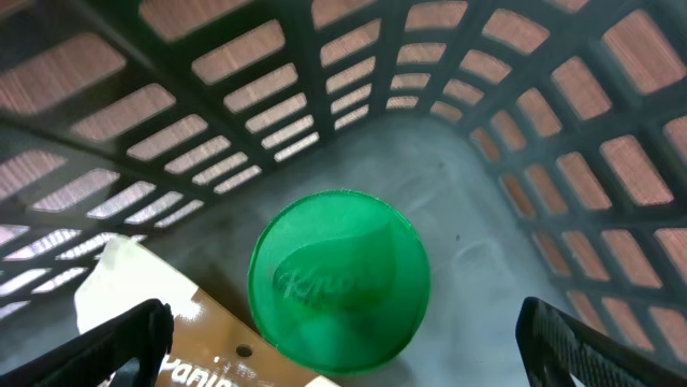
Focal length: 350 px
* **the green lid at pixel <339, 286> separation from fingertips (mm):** 28
